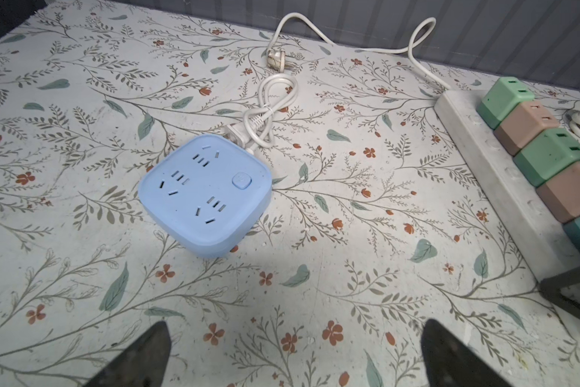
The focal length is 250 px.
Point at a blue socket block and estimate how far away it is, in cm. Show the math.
Location: (205, 199)
Opposite edges: (168, 234), (245, 150)
Apparent size = sqrt((245 - 168)^2 + (234 - 150)^2) = 114 px
True size ≈ 9.9 cm
Distance from the camera = focal length * true size / apparent size = 250 * 9.9 / 114 = 21.7 cm
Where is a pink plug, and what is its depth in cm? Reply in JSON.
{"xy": [573, 191], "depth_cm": 24.7}
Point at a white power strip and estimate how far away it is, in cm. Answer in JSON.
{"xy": [492, 179], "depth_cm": 29.6}
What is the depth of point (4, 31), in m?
0.380
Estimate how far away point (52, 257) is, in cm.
20.6
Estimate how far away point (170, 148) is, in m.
0.281
